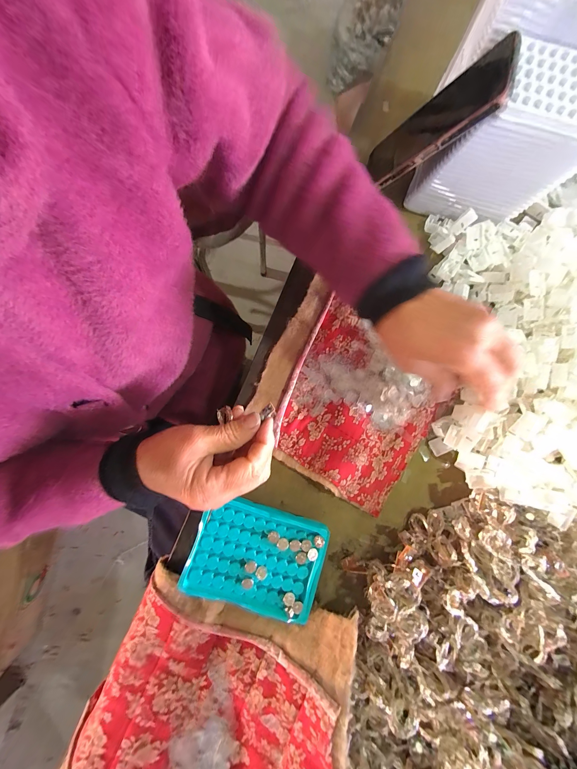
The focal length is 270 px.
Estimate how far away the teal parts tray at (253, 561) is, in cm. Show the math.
Edge pixels: (194, 540), (320, 577)
Real span: about 13.7 cm
Span in pixels = sqrt((320 - 194)^2 + (577 - 540)^2) = 131 px
Distance = focal length * real span / span in pixels = 270 * 13.7 / 131 = 28.2 cm
